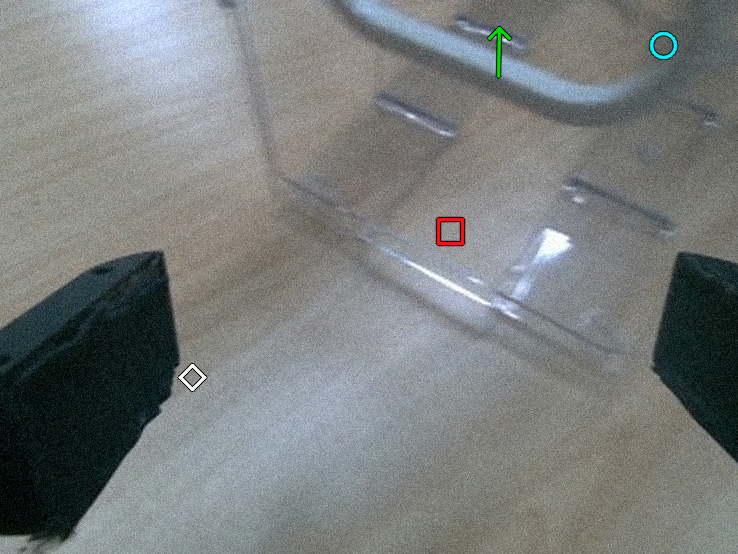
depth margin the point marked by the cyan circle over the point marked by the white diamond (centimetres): 10
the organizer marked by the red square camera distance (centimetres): 20
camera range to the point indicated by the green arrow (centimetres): 28
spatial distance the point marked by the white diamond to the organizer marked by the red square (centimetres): 11
